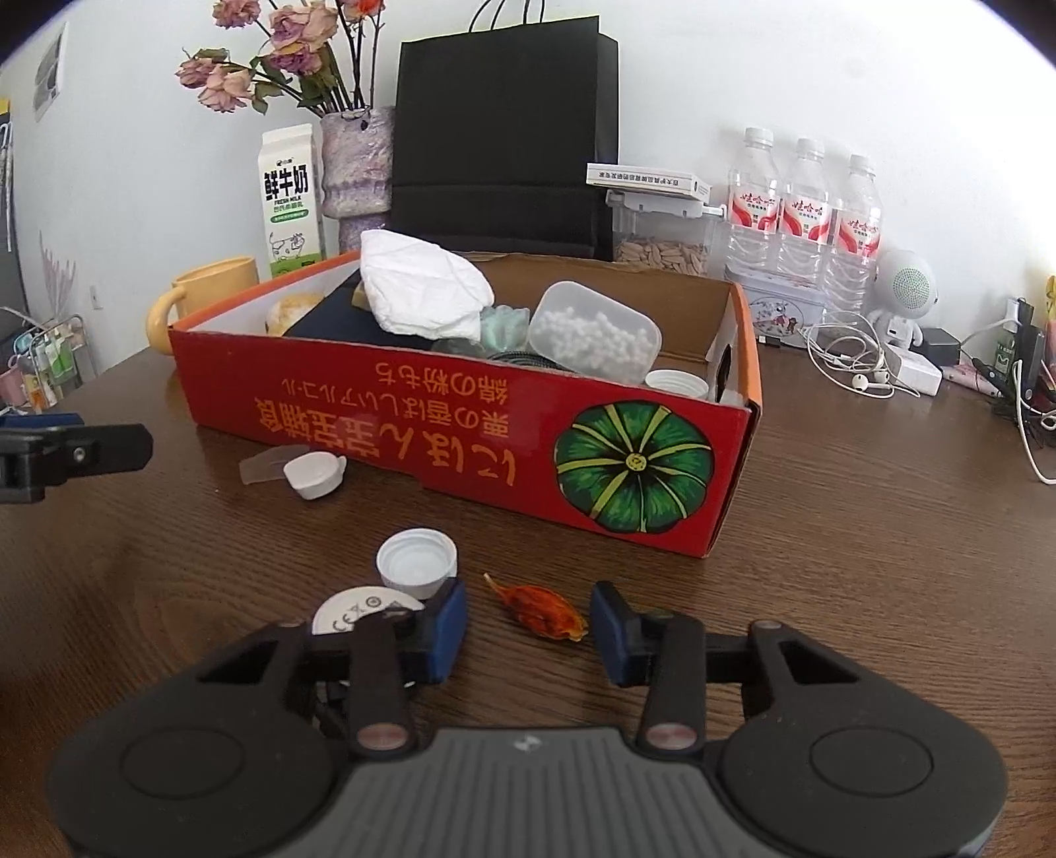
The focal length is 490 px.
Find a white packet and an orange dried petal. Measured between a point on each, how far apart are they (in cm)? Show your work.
White packet: pixel (422, 283), depth ≈ 25.0 cm
Orange dried petal: pixel (538, 610), depth ≈ 16.1 cm
Difference in the image plane ≈ 16.3 cm
Depth difference = 25.0 - 16.1 = 8.9 cm
Distance = √(difference in the image plane² + depth difference²) = √(16.3² + 8.9²) = 18.6 cm
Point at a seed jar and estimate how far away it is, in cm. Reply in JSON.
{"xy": [660, 235], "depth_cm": 44.9}
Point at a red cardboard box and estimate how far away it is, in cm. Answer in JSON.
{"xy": [410, 410], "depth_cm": 20.1}
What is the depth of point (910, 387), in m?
0.367
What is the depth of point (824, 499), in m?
0.230
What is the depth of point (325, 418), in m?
0.224
